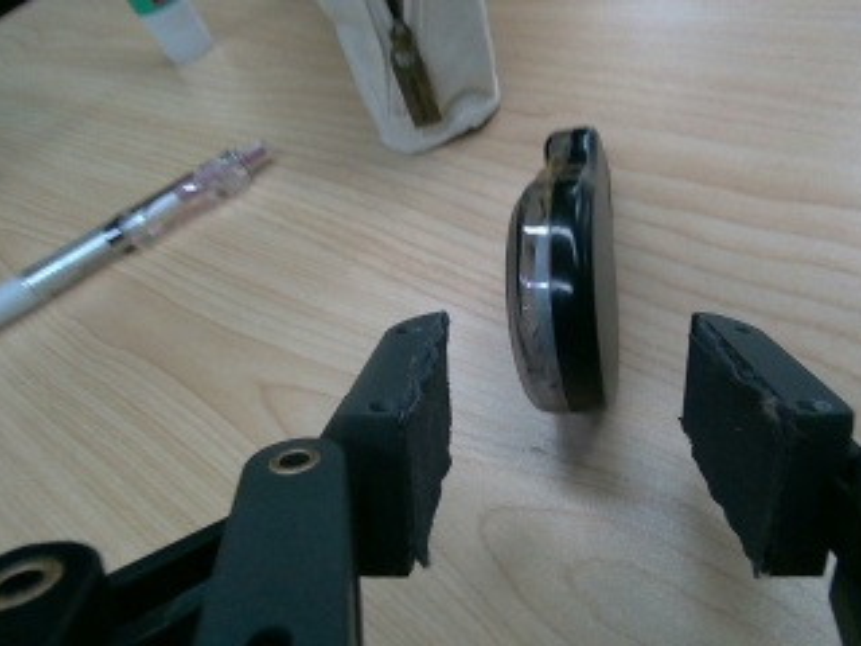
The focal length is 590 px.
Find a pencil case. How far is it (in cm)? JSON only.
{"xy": [415, 47], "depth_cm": 17.8}
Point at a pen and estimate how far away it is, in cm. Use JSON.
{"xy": [213, 181], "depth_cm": 21.7}
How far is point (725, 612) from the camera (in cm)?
10.5
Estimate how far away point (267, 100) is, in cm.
25.8
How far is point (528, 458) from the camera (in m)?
0.131
